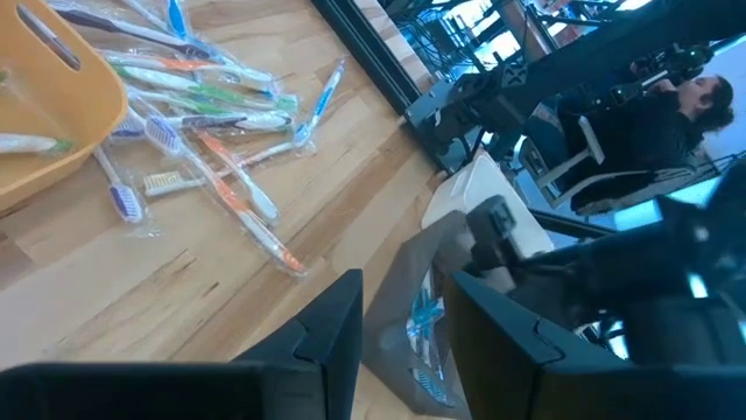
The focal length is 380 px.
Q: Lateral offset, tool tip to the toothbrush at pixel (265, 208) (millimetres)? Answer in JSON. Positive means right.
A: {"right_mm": -117}
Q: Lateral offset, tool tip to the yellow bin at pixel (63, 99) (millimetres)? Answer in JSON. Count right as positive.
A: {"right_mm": -225}
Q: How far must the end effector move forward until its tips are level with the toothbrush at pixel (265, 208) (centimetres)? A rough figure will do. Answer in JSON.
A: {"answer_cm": 24}
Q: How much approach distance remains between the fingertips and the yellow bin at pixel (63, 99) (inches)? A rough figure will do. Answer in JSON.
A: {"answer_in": 7}
